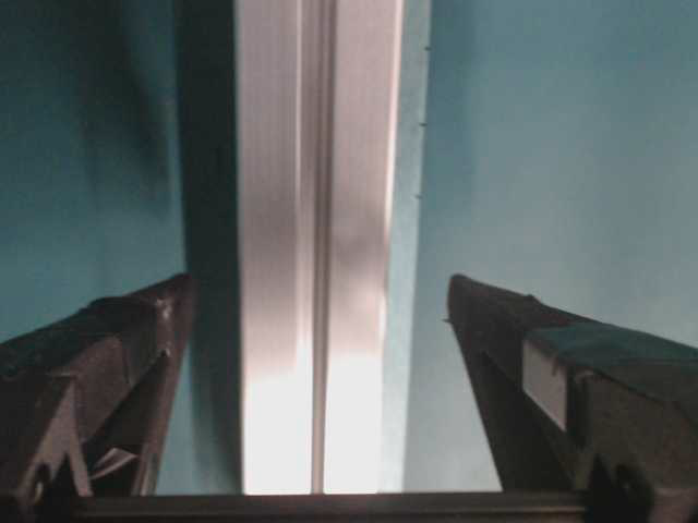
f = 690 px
Q1. Would pixel 346,78 be more than 19 centimeters from the camera in this shot? Write 1 for yes and 0 for no.
A1. 0

Q2. Work out which of pixel 326,433 and pixel 58,207 is closer to the camera.
A2. pixel 326,433

Q3. Please tell me the depth of pixel 598,311 as seen from the camera. In cm, please.
A3. 21.1

